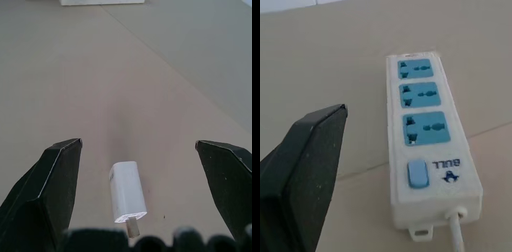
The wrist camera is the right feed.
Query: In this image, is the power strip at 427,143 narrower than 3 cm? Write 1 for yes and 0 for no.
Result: 0
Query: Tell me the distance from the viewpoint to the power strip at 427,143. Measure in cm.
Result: 19.2
